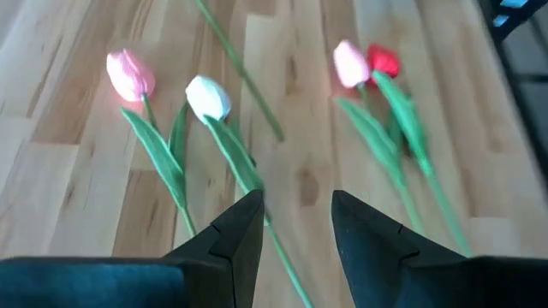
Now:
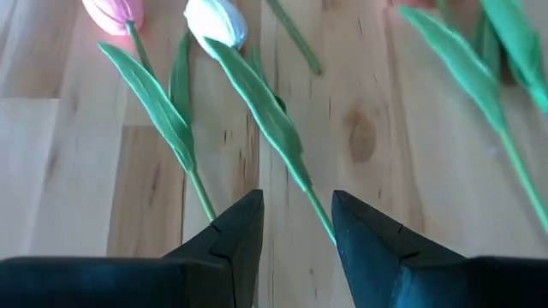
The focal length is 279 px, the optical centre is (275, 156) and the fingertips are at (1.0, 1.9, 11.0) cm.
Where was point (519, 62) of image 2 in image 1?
[412, 143]
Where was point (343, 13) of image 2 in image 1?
[300, 97]
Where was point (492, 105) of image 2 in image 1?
[396, 171]
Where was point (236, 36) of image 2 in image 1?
[224, 112]
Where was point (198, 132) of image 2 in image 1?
[189, 177]
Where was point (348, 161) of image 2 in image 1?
[298, 204]
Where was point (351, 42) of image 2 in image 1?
[305, 119]
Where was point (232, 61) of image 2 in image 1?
[218, 127]
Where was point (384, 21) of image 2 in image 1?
[329, 106]
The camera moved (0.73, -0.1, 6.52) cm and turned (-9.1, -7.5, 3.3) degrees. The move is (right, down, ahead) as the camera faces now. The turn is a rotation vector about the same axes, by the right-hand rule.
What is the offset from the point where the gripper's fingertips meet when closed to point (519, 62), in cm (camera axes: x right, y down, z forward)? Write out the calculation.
Match in image 1: (412, 143)
Lens distortion: small
Without the rotation = (412, 143) rotated by (9.1, 7.5, -3.3) degrees = (462, 85)
Shift in x = 462 − 519 = -57 px
Pixels from centre = 462 − 275 = 187 px
Depth = (focal length × move right − pixels from centre × move ahead) ÷ shift = (279 × 0.73 − 187 × 6.52) ÷ (-57) = (203.67 − 1219.24) ÷ (-57) = -1015.57 ÷ (-57) = 17.8 cm
Right of the camera ≈ 15.8 cm
Down from the camera ≈ -6.1 cm
Offset = (right, down, depth) − fingertips = (15.8, -6.1, 17.8) − (1.0, 1.9, 11.0) = (14.8, -8.0, 6.8) cm
Between the fingers? no
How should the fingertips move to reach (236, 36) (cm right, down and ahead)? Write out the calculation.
Match in image 1: (224, 112)
Lens distortion: small
Without the rotation = (224, 112) rotated by (9.1, 7.5, -3.3) degrees = (256, 68)
Shift in y = 68 − 36 = 32 px
Pixels from centre = 68 − 156 = -88 px
Depth = (focal length × move down − pixels from centre × move ahead) ÷ shift = (279 × (-0.1) − (-88) × 6.52) ÷ 32 = (-27.9 − (-573.76)) ÷ 32 = 545.86 ÷ 32 = 17.1 cm
Right of the camera = (x − centre x) × depth ÷ focal length = (236 − 275) × 17.1 ÷ 279 = -2.4 cm
Down from the camera = (y − centre y) × depth ÷ focal length = (36 − 156) × 17.1 ÷ 279 = -7.4 cm
Offset = (right, down, depth) − fingertips = (-2.4, -7.4, 17.1) − (1.0, 1.9, 11.0) = (-3.4, -9.3, 6.1) cm
Between the fingers? no
